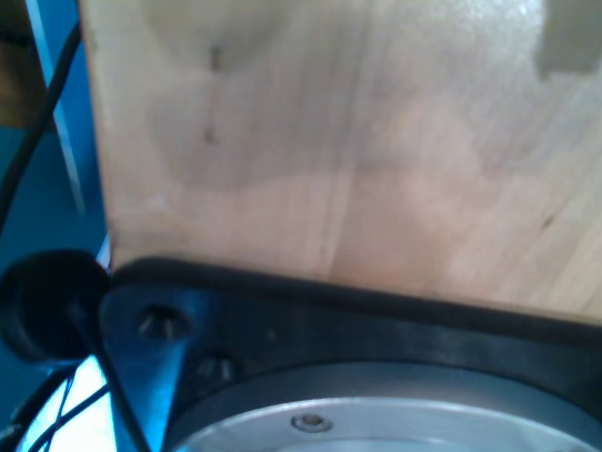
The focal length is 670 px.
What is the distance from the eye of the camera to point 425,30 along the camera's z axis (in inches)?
3.63

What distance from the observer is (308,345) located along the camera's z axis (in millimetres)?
135

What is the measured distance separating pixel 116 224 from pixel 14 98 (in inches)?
46.76

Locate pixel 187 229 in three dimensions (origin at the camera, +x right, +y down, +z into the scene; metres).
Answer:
(-0.021, 0.001, 0.123)

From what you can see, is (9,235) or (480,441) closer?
(480,441)

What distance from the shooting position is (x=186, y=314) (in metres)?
0.132

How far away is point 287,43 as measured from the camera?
0.095m

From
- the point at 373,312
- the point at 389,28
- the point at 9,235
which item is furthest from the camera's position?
the point at 9,235

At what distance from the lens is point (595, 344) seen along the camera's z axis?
13.1 cm

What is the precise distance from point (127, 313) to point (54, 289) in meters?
0.018

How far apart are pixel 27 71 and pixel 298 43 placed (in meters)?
1.176

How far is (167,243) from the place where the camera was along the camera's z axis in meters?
0.126

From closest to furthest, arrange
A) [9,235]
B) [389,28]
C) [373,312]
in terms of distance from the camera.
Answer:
1. [389,28]
2. [373,312]
3. [9,235]

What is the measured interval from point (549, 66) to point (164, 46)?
0.177ft

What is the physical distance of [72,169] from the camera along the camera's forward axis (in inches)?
42.51

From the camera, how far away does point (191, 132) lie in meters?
0.107

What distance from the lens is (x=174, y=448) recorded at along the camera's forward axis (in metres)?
0.152

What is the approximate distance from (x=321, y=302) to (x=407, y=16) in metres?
0.057

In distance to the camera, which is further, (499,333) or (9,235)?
(9,235)

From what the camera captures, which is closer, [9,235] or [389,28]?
[389,28]

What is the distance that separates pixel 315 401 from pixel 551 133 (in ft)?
0.224

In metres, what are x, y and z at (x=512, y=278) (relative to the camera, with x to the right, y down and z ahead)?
(0.039, 0.010, 0.124)

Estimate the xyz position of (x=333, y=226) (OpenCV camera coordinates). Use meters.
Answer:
(0.006, 0.000, 0.119)
